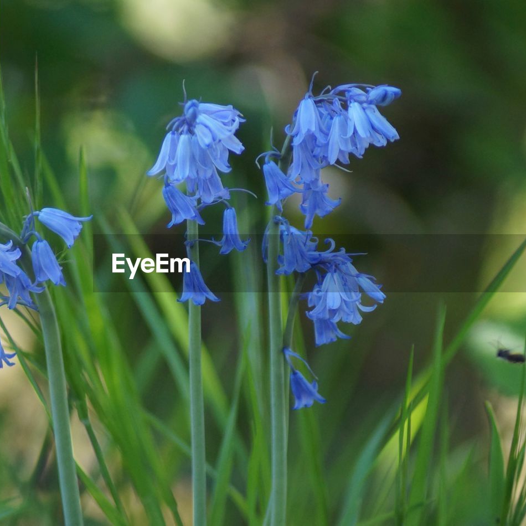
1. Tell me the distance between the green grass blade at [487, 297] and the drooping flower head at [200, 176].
171 millimetres
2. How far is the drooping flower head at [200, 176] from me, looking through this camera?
482 millimetres
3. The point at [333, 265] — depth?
506 millimetres
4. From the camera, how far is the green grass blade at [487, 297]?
553 millimetres
